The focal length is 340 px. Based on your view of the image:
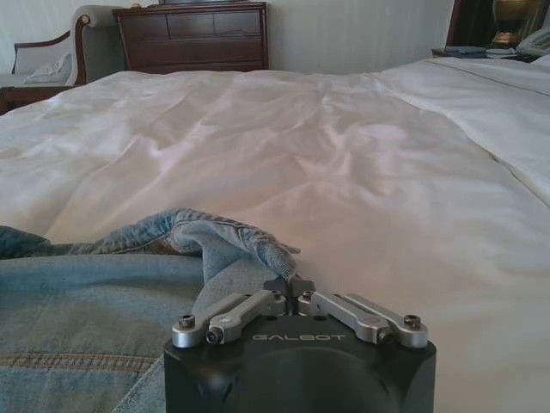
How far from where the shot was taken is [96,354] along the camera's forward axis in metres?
0.242

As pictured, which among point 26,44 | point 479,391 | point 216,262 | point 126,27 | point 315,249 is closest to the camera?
point 479,391

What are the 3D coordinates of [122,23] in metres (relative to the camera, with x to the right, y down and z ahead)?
(-1.159, -1.443, 2.603)

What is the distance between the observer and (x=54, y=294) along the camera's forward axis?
0.979 ft

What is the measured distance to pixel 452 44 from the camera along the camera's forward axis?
2.929 meters

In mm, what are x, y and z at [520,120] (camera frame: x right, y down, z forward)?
(394, -140, 526)

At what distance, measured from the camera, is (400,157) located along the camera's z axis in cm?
50.6

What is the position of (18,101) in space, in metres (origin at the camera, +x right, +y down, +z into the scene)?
(-1.083, -0.457, 1.429)

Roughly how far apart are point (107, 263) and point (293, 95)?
2.656ft

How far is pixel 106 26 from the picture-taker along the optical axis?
2563 millimetres

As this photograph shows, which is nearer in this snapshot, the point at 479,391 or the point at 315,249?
the point at 479,391

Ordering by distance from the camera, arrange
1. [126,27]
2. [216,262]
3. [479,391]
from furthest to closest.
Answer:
1. [126,27]
2. [216,262]
3. [479,391]

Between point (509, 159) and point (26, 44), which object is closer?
point (509, 159)

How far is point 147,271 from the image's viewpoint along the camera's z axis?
30.2 centimetres

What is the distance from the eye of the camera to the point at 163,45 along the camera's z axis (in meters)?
2.668

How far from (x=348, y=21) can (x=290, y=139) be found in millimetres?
2898

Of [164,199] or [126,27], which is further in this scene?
[126,27]

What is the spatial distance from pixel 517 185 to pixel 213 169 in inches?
15.84

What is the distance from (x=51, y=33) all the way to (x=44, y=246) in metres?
3.704

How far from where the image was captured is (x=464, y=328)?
252 mm

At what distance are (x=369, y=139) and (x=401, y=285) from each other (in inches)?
13.77

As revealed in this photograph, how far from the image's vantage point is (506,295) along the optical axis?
0.277m

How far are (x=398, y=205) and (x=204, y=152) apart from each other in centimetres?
30.8
